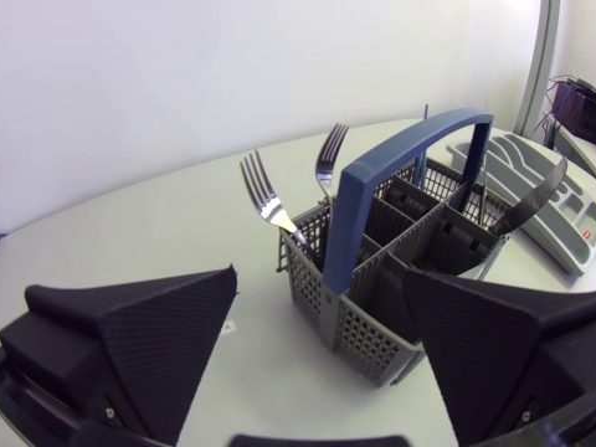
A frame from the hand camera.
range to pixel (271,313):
0.309 meters
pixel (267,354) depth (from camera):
0.271 meters
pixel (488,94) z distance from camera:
0.831 meters
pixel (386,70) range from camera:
0.611 meters
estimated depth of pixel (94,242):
0.390 meters
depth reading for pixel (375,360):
0.212 meters
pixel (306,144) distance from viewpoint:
0.599 meters
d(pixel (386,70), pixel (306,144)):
0.297 meters
